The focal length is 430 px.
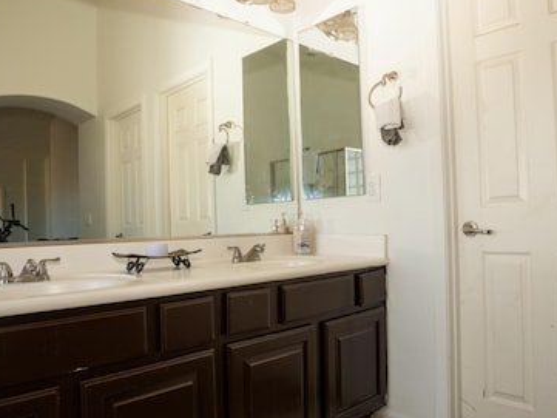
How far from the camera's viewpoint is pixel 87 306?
1147 mm

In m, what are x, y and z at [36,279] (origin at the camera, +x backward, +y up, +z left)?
(-1.52, -0.24, 0.82)

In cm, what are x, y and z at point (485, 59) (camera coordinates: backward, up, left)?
(-180, 64, -88)

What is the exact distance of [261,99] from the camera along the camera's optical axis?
8.00 feet

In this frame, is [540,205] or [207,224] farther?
[207,224]

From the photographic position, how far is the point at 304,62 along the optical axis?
8.15 ft

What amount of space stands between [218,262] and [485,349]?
4.09ft

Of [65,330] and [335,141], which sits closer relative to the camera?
[65,330]

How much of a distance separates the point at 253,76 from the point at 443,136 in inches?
43.6

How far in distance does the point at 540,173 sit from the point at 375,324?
0.95 m

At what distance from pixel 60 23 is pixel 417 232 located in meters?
1.69

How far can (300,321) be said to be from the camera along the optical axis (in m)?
1.67

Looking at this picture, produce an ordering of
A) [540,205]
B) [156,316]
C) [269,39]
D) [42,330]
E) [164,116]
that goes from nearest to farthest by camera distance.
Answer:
[42,330] → [156,316] → [540,205] → [164,116] → [269,39]

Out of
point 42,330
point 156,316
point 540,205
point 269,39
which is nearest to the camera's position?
point 42,330

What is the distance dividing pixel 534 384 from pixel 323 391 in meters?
0.85

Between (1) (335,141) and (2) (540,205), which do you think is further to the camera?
(1) (335,141)

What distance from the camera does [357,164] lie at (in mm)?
2187

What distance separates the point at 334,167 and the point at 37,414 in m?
1.68

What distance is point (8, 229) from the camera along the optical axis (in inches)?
61.8

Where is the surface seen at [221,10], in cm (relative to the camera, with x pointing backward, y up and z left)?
(-226, 102, 28)

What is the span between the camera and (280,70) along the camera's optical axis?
2507mm

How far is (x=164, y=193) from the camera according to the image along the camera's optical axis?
1.99 metres

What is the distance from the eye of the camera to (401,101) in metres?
1.99
